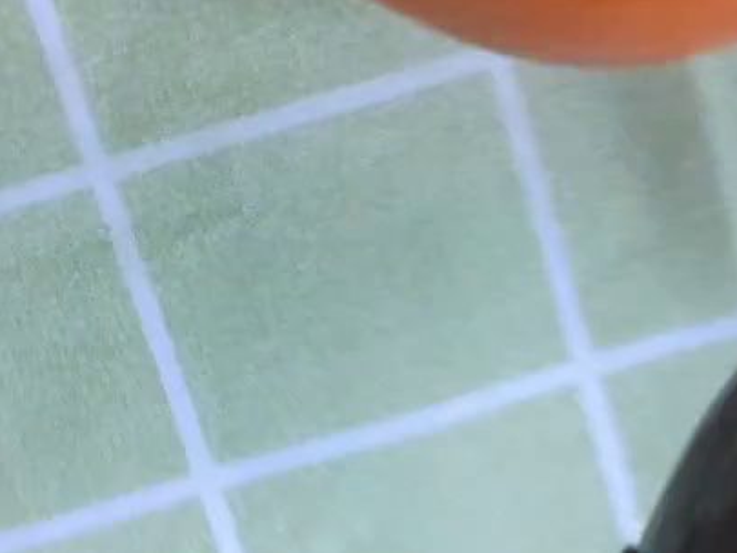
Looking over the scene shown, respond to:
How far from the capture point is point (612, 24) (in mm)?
129

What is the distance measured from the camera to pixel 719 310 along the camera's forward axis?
0.623ft

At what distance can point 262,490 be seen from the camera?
0.193 metres

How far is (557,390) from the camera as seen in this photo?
7.53 inches

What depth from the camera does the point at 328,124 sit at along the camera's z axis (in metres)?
0.186

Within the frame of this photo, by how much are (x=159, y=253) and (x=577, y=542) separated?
6.0 cm

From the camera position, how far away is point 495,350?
0.190m

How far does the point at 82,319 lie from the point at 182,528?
0.089ft

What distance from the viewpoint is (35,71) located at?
0.185 m

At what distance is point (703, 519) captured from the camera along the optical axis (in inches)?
4.23

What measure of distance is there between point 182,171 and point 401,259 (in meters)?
0.026

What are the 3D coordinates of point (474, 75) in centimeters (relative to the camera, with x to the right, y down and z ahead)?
(1.2, -2.3, 18.5)

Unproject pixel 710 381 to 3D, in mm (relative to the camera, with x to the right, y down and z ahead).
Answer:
(40, 12, 191)

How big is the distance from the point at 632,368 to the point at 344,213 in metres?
0.038

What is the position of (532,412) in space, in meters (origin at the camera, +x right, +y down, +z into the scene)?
(0.019, 0.016, 0.192)

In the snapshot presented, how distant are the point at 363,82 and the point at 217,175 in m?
0.019

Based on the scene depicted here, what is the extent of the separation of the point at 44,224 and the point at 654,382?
0.237 feet

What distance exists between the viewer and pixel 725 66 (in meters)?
0.185
